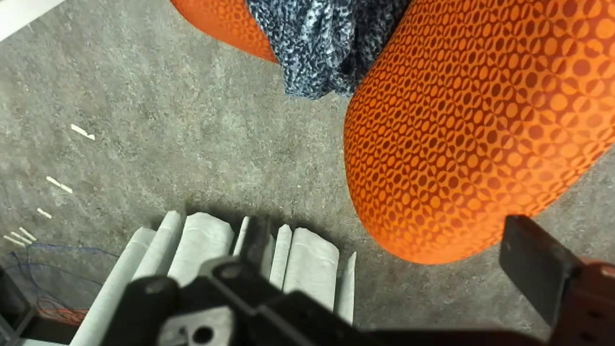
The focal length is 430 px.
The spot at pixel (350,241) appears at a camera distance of 193 centimetres.
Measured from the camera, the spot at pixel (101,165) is 193 centimetres away.
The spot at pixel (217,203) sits 194 centimetres from the camera.
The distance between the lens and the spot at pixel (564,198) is 157 centimetres.
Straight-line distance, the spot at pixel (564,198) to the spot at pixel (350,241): 85 centimetres.
